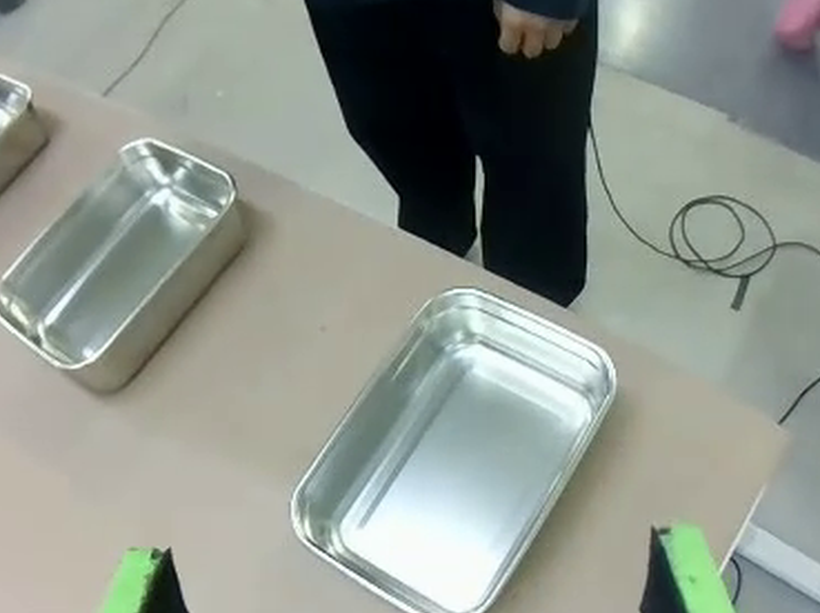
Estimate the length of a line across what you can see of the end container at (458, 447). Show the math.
Actual span ≈ 19.0 cm
Edges: (369, 587), (540, 316)
Span in pixels = √((540 - 369)² + (587 - 316)²) = 320 px
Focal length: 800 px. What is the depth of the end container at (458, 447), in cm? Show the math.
Depth = focal length × actual span / span in pixels = 800 × 19.0 / 320 = 47.5 cm
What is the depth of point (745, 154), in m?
1.664
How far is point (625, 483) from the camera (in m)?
0.471
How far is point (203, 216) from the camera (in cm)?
60.8
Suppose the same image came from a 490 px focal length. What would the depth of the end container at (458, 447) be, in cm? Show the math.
Depth = focal length × actual span / span in pixels = 490 × 19.0 / 320 = 29.1 cm
